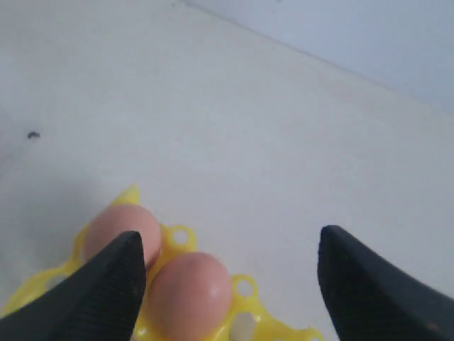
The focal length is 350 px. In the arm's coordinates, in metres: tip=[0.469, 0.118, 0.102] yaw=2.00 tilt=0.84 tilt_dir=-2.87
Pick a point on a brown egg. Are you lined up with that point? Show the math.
Brown egg: pixel (189, 294)
Going straight down, the gripper lands at: (203, 280)
Error right in the picture ≈ -0.006 m
Error up in the picture ≈ -0.006 m
Picture right, in the arm's axes = (cos(yaw), sin(yaw)) = (cos(2.00), sin(2.00)) = (-0.416, 0.909)
Picture up, in the arm's axes = (-sin(yaw), cos(yaw)) = (-0.909, -0.416)
Move = error right · picture right + error up · picture up = -0.006 · (-0.416, 0.909) + (-0.006) · (-0.909, -0.416) = (0.008, -0.003) m
New position = tip + move = (0.469, 0.118) + (0.008, -0.003) = (0.477, 0.115) m
Distance to move = √(0.008² + (-0.003)²) = 0.009 m
Lined up (within 0.02 m)? 0.009 < 0.02, so yes
